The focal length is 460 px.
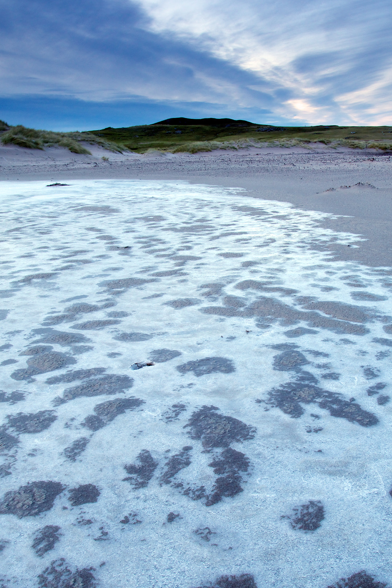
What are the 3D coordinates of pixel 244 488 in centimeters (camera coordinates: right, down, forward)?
(14, 57, 131)

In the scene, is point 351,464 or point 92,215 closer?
point 351,464

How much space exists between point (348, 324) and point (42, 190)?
868cm

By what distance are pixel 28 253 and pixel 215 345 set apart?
265cm

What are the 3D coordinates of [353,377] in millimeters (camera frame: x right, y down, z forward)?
(665, 353, 1886)

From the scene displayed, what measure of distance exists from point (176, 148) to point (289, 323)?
25950 millimetres

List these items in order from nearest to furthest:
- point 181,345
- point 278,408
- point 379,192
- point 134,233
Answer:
point 278,408 < point 181,345 < point 134,233 < point 379,192

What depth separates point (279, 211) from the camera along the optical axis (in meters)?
6.49

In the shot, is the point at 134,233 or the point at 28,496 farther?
the point at 134,233

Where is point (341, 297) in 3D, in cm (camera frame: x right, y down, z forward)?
(92, 2, 284)

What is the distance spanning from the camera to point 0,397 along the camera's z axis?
6.11ft

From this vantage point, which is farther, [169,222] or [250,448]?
[169,222]

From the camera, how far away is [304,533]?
1141 millimetres

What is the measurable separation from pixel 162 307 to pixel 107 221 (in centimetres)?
346

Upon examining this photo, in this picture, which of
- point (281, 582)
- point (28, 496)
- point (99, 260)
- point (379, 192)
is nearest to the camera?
point (281, 582)

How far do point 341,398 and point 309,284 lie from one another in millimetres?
1473

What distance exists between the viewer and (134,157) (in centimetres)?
2216

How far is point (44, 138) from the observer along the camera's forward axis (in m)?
22.2

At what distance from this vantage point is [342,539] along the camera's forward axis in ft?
3.66

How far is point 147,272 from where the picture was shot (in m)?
3.57

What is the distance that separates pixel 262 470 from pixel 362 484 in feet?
0.98

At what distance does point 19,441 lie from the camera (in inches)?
62.3

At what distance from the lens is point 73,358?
2166mm
